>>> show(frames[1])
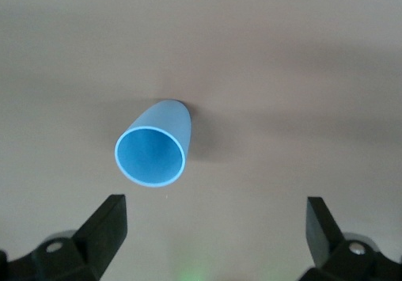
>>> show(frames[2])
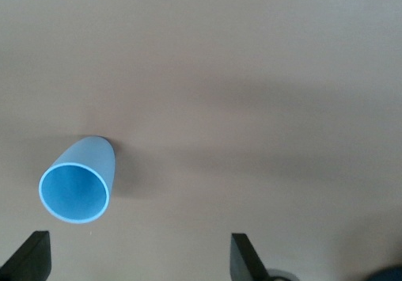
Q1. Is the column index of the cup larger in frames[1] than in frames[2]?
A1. Yes

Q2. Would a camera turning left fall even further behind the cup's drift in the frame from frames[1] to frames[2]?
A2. No

